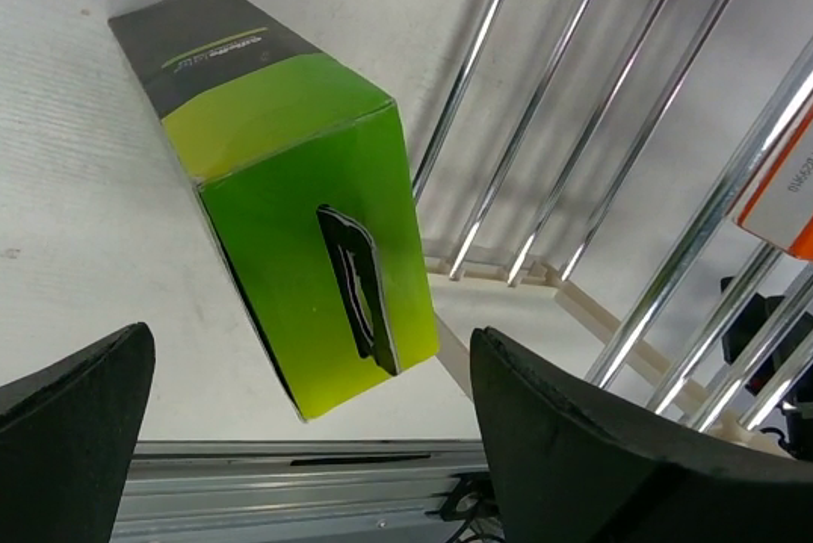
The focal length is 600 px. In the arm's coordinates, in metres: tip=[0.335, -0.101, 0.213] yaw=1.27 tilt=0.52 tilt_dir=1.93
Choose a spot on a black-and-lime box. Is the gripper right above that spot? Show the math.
Black-and-lime box: at (287, 144)
Going straight down, the gripper lands at: (287, 292)
Error right in the picture ≈ 0.002 m
Error up in the picture ≈ 0.043 m
Picture right, in the arm's axes = (cos(yaw), sin(yaw)) = (cos(1.27), sin(1.27)) = (0.296, 0.955)
Picture up, in the arm's axes = (-sin(yaw), cos(yaw)) = (-0.955, 0.296)
Move = error right · picture right + error up · picture up = 0.002 · (0.296, 0.955) + 0.043 · (-0.955, 0.296) = (-0.040, 0.015) m
New position = tip + move = (0.335, -0.101) + (-0.040, 0.015) = (0.295, -0.086) m
Length of the move = √((-0.040)² + 0.015²) = 0.043 m
Lined up (within 0.02 m)? 0.043 ≥ 0.02, so no
